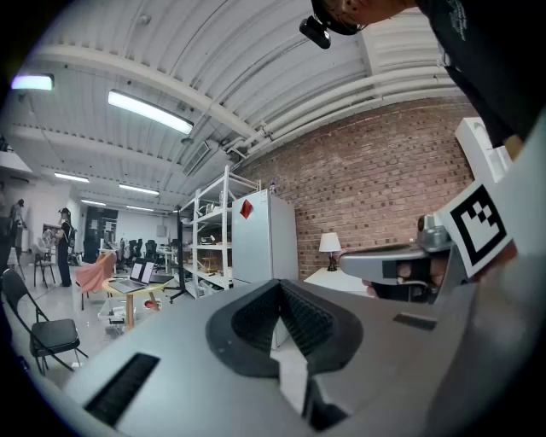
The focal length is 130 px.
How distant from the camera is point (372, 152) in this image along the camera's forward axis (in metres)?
1.108

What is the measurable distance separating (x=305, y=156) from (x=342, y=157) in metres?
0.486

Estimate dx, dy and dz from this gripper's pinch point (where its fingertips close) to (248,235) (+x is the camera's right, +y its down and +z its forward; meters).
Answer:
(-0.250, 0.106, 1.075)

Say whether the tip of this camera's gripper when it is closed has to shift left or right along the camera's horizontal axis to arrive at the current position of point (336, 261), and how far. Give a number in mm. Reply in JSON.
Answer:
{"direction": "right", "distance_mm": 604}

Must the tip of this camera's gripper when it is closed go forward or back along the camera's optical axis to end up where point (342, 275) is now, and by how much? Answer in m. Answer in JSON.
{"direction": "forward", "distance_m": 0.824}

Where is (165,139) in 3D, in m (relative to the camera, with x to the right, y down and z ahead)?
(-1.982, -1.440, 1.710)

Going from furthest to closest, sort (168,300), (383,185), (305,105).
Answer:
(168,300) → (305,105) → (383,185)

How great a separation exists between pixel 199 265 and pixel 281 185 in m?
1.870

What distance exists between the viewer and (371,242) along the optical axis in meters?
1.064

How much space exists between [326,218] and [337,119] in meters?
1.334

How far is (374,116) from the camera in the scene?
107.0cm

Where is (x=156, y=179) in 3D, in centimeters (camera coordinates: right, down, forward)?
(-338.1, -110.8, 284.0)

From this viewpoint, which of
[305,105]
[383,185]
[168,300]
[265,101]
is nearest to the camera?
[383,185]

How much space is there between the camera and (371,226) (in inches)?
42.61

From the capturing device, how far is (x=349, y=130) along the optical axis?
4.163 feet

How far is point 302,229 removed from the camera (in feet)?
5.013

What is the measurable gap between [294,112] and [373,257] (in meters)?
1.746

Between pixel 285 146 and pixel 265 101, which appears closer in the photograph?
pixel 265 101

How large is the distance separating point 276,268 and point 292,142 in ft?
5.742

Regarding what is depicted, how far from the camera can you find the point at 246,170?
90.77 inches

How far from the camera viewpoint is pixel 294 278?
1.323 metres

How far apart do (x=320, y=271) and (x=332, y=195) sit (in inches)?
32.30

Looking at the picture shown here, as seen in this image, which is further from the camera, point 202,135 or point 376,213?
point 202,135

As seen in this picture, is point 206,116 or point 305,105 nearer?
point 305,105

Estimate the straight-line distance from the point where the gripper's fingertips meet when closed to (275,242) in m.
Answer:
1.020

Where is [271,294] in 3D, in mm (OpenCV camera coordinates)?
(-2, 61, 94)

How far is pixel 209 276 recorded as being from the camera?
147.3cm
